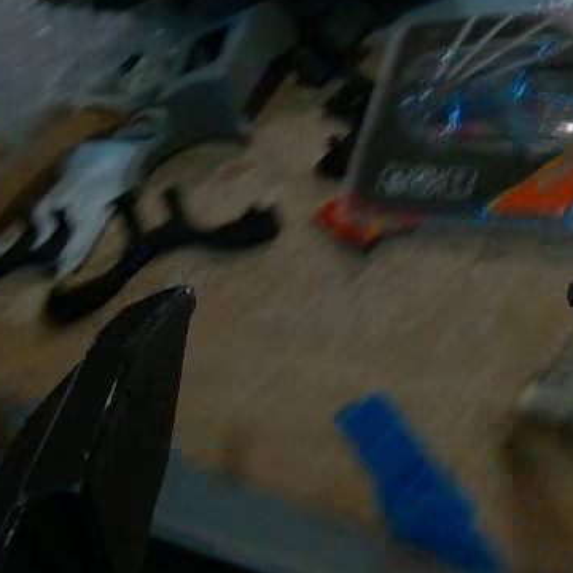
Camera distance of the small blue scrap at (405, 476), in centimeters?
about 16 centimeters
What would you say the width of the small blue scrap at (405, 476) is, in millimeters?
about 19 millimeters
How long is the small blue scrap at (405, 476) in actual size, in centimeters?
about 5 centimeters
